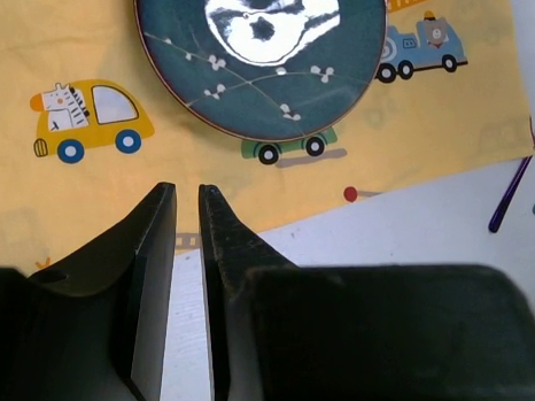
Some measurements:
**Question:** In this image, is the purple spoon less than 20 cm from the tips of the fingers?
**Answer:** no

**Question:** In this image, is the dark blue plate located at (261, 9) less than 40 cm from the tips of the fingers?
**Answer:** yes

